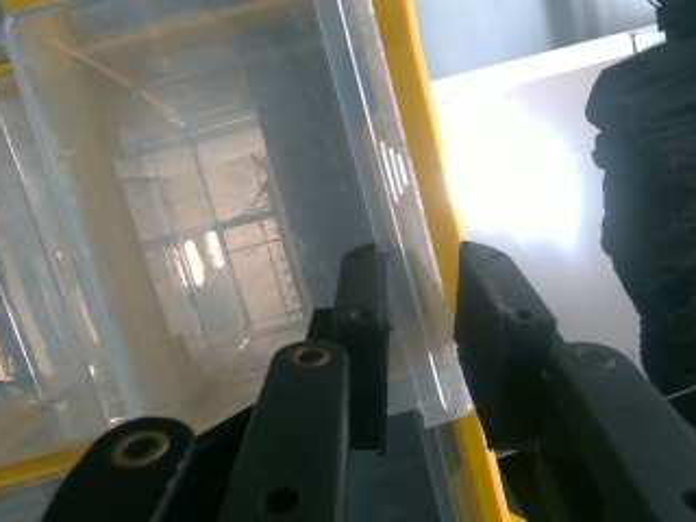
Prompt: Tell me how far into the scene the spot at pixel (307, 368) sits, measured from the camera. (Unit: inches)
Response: roughly 2.7 inches

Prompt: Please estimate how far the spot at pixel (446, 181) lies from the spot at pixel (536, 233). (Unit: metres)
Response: roughly 1.771 metres

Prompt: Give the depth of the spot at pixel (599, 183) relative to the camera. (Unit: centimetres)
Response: roughly 169.3 centimetres

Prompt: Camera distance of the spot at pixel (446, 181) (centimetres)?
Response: roughly 12.6 centimetres

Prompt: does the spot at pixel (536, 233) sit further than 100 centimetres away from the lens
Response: yes

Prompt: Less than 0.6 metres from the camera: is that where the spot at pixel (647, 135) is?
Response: no

